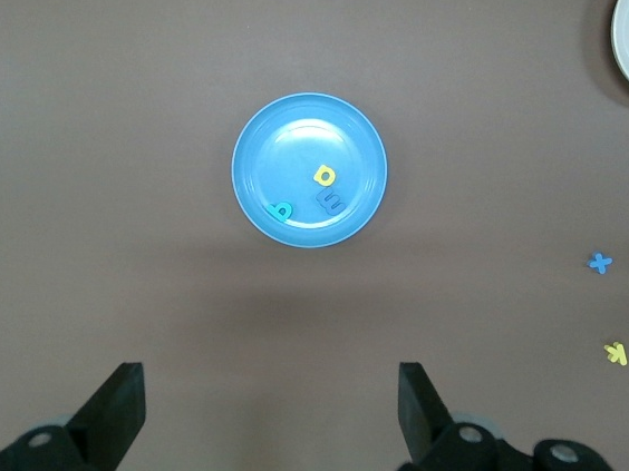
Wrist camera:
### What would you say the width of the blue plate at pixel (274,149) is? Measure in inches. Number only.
7.8

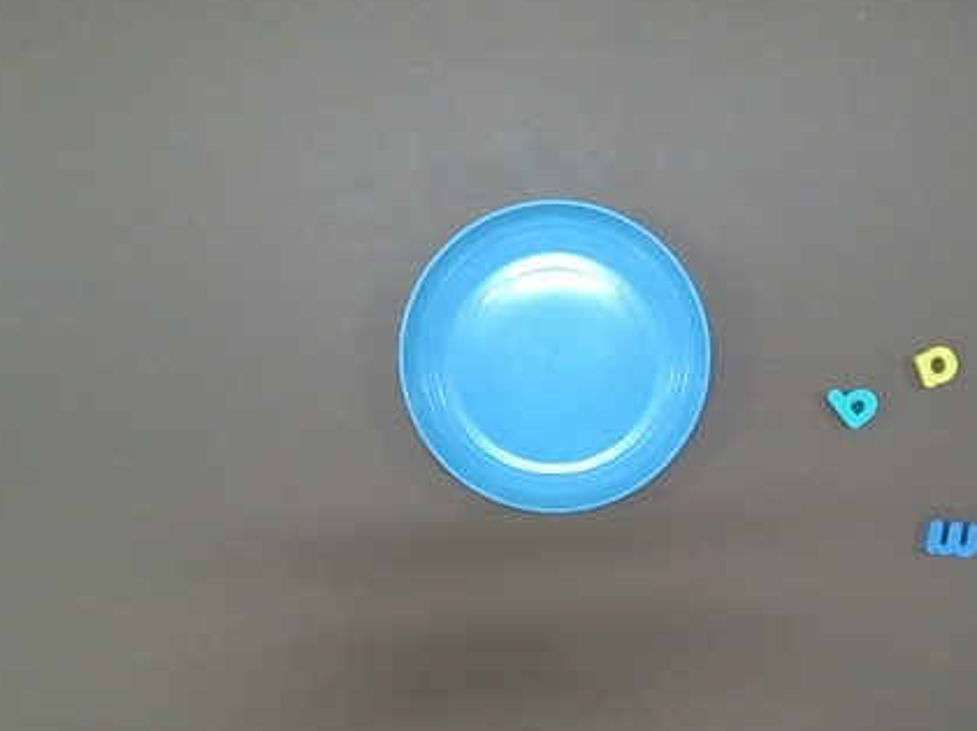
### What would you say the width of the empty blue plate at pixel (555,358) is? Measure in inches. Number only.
7.9

